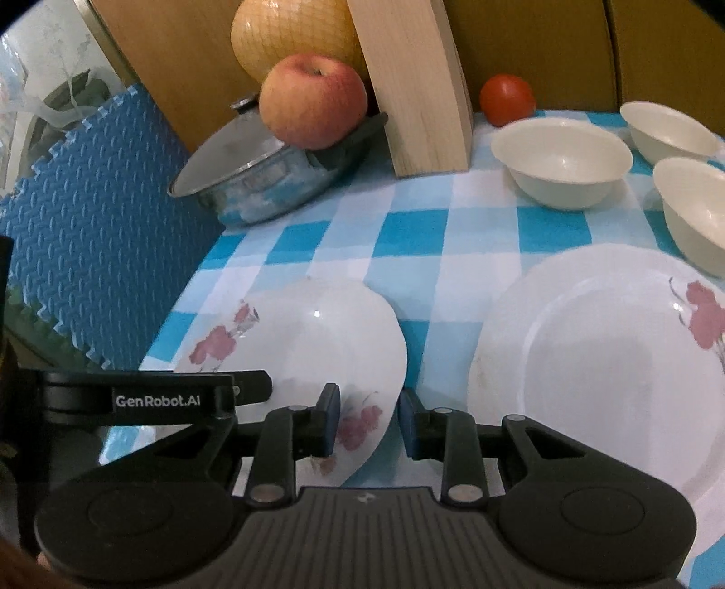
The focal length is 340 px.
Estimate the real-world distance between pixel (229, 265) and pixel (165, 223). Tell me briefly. About 44 cm.
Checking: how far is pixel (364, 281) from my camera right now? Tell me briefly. 24 cm, roughly.
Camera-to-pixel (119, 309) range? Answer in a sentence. Its depth is about 54 cm.
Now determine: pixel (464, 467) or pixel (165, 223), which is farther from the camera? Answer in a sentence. Pixel (165, 223) is further away.
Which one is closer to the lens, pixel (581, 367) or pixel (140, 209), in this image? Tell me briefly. Closer: pixel (581, 367)
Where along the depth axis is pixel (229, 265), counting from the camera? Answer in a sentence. The depth is 32 cm.
